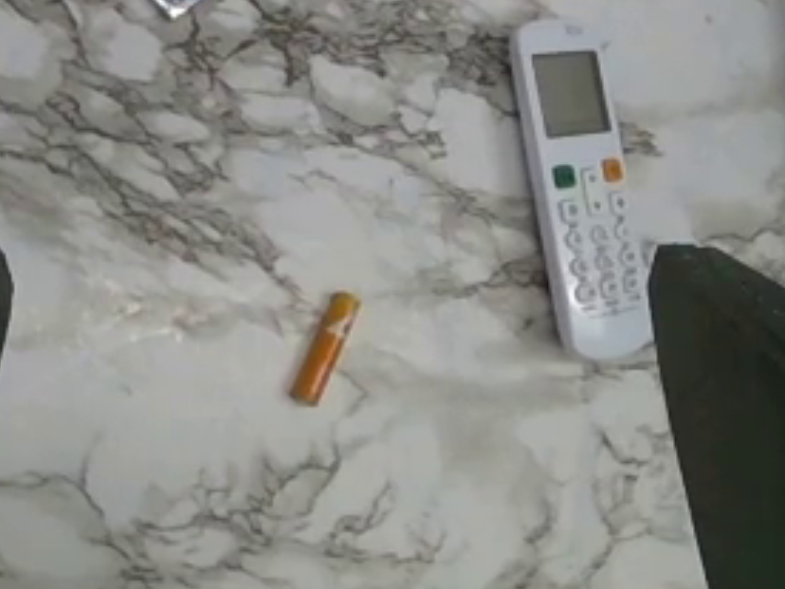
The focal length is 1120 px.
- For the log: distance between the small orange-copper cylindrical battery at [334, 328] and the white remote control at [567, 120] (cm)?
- 13.7 cm.
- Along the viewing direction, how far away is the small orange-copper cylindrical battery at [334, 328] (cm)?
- 41.4 cm.
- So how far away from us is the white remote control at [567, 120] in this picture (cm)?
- 47.3 cm.
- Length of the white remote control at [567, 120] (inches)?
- 5.7 in.
